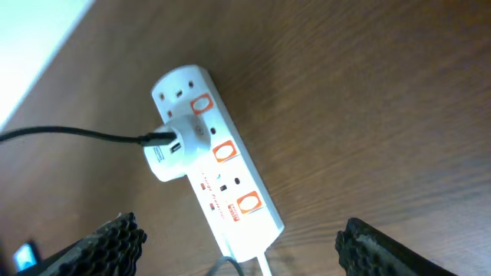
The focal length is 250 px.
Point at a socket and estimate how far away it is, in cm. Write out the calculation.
Pixel: (219, 172)
Edge pixels: (158, 80), (250, 259)
Span in pixels = √((250 - 158)² + (259 - 80)²) = 201 px
Actual span ≈ 21.1 cm
Distance = focal length · actual span / span in pixels = 250 · 21.1 / 201 = 26.2 cm
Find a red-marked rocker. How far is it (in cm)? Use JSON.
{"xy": [222, 150], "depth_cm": 24.4}
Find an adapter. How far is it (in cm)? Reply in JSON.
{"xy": [170, 149], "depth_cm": 23.0}
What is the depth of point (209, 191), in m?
0.252
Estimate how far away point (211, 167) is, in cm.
24.8
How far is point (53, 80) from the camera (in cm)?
41.7
